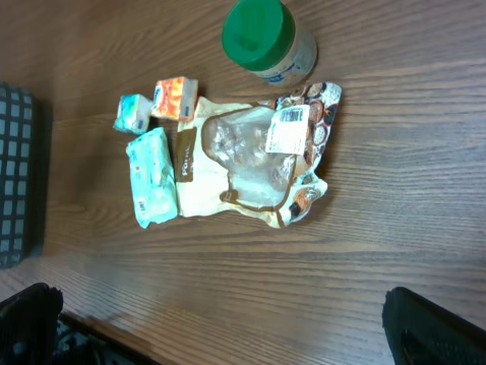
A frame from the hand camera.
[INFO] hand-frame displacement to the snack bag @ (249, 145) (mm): right: 22, then down: 43, then forward: 271
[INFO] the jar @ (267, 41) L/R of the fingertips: right
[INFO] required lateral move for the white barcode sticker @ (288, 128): right
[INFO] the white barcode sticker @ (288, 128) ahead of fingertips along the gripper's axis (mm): 247
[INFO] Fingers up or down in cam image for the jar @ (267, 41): up
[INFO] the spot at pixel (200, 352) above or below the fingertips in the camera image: below
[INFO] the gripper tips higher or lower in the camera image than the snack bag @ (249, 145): lower
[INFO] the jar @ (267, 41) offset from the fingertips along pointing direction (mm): 238
